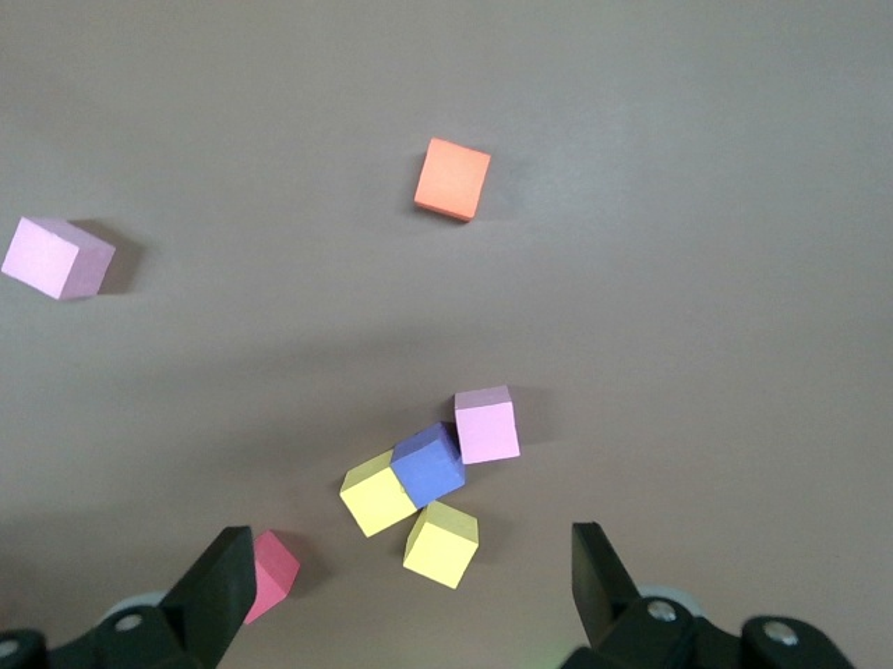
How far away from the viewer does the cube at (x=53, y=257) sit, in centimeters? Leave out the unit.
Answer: 53.2
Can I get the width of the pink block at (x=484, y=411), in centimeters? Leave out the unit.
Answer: 5.8
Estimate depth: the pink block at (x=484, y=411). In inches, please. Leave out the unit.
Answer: 22.0
